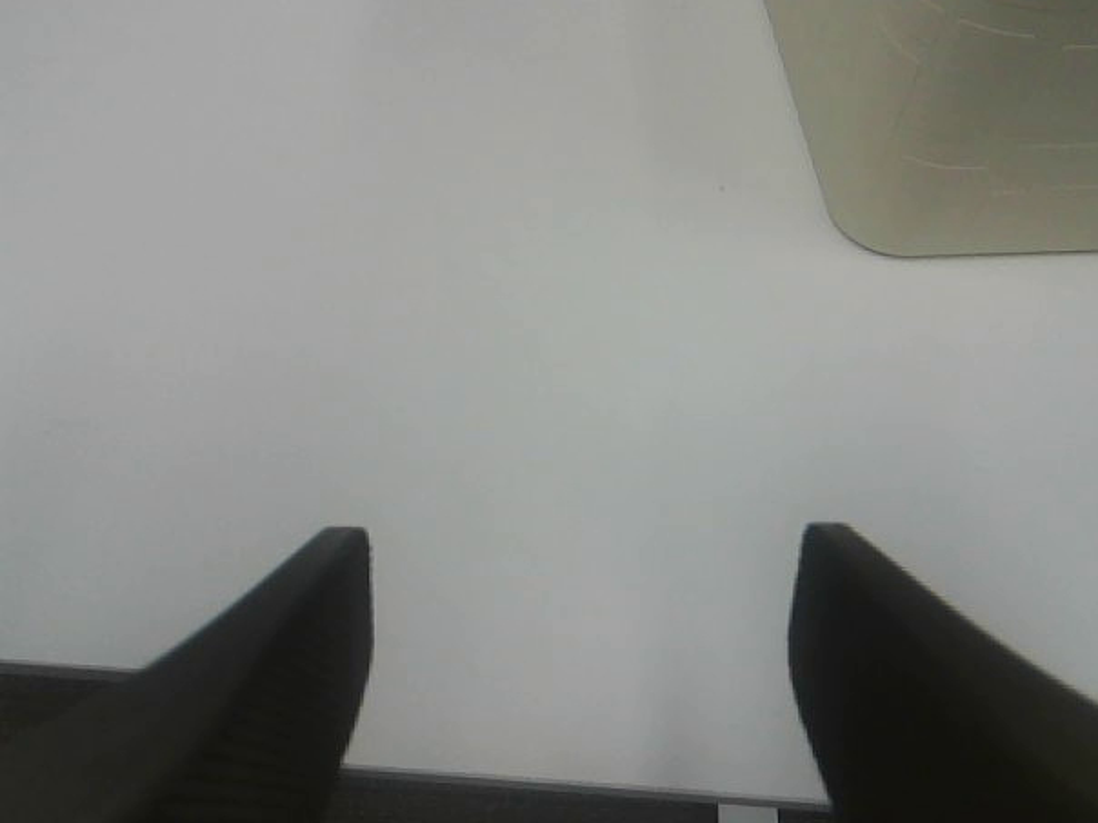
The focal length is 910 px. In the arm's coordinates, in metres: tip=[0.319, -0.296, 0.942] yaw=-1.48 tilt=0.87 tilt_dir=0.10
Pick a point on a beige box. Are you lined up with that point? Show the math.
Beige box: pixel (982, 104)
Going straight down, the gripper lands at: (574, 757)
Gap right in the picture ≈ 0.154 m
Gap up in the picture ≈ 0.220 m
Picture right, in the arm's axes = (cos(yaw), sin(yaw)) = (cos(-1.48), sin(-1.48)) = (0.091, -0.996)
Picture up, in the arm's axes = (-sin(yaw), cos(yaw)) = (0.996, 0.091)
Move = gap right · picture right + gap up · picture up = 0.154 · (0.091, -0.996) + 0.220 · (0.996, 0.091) = (0.233, -0.133) m
Goal = tip + move = (0.319, -0.296) + (0.233, -0.133) = (0.552, -0.429) m
Length of the move = √(0.233² + (-0.133)²) = 0.268 m
Lined up (within 0.02 m)? 0.268 ≥ 0.02, so no
